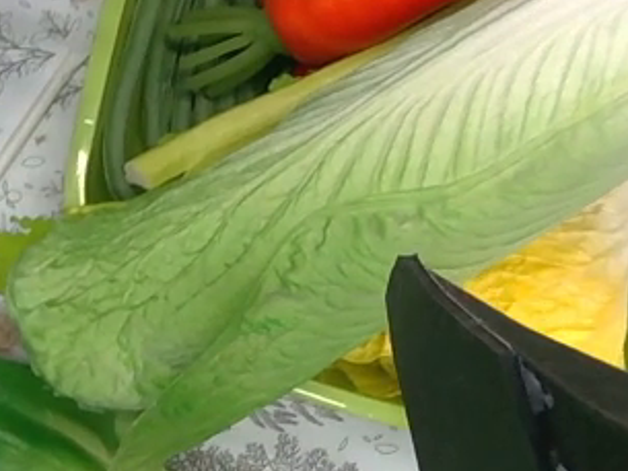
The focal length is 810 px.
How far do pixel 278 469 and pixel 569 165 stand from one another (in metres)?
0.209

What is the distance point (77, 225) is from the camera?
27.9 cm

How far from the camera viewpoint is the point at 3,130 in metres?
0.367

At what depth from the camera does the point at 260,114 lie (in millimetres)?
310

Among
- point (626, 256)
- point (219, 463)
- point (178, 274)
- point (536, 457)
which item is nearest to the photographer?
point (536, 457)

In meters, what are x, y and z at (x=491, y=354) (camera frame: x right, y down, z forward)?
(0.022, 0.015, 0.107)

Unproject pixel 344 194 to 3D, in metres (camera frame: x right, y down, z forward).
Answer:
(0.008, -0.013, 0.248)

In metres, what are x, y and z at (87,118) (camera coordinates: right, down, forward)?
(-0.086, -0.045, 0.298)

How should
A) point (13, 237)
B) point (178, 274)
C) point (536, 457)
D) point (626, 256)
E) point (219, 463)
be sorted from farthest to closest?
point (219, 463)
point (626, 256)
point (13, 237)
point (178, 274)
point (536, 457)

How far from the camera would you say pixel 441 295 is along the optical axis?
0.131 metres

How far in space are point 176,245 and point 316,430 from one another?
17.7cm

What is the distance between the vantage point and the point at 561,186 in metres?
0.262

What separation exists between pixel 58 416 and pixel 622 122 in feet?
0.759

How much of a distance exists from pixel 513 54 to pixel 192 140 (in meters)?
0.121

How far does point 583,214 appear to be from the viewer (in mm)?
317

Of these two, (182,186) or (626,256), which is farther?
(626,256)

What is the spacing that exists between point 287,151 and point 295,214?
0.021 meters

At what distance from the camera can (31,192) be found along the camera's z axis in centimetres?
37.0

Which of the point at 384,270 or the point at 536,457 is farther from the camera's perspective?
the point at 384,270

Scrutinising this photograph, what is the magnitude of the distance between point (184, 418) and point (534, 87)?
0.479 feet

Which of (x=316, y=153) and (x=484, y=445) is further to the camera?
(x=316, y=153)

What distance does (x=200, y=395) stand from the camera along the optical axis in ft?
0.825

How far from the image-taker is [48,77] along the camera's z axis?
0.372 meters
